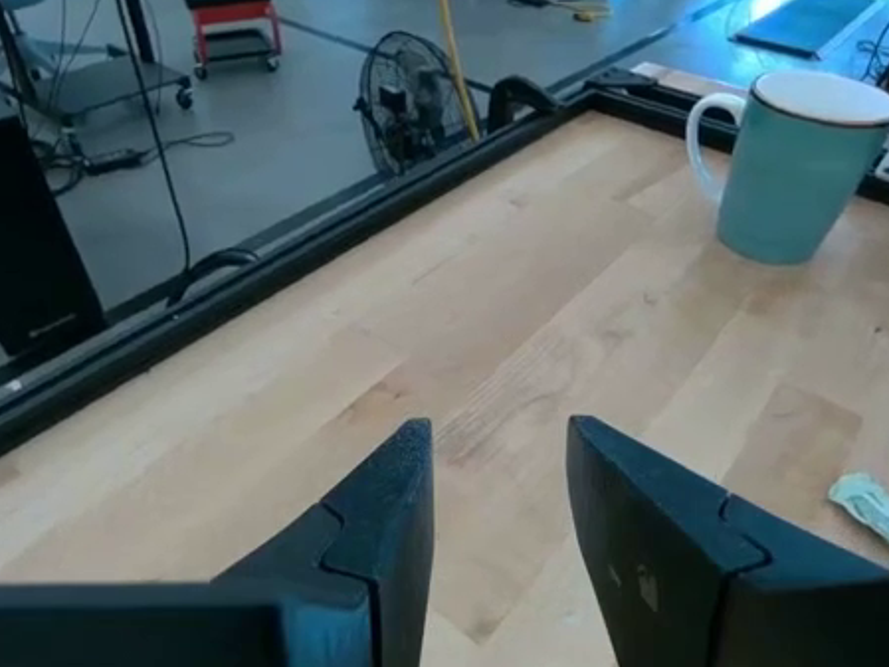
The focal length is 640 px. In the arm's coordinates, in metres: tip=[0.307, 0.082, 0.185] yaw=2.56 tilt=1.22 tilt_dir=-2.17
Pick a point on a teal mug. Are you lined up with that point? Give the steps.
Teal mug: at (816, 117)
Going straight down, the gripper lands: below the image
Error right in the image ≈ 0.240 m
Error up in the image ≈ 0.336 m
Image right, in the arm's axes = (cos(yaw), sin(yaw)) = (cos(2.56), sin(2.56)) = (-0.836, 0.549)
Image up, in the arm's axes = (-sin(yaw), cos(yaw)) = (-0.549, -0.836)
Move = error right × image right + error up × image up = 0.240 × (-0.836, 0.549) + 0.336 × (-0.549, -0.836) = (-0.385, -0.149) m
New position = tip + move = (0.307, 0.082) + (-0.385, -0.149) = (-0.078, -0.067) m
Length of the move = √((-0.385)² + (-0.149)²) = 0.413 m
Lined up (within 0.02 m)? 0.413 ≥ 0.02, so no
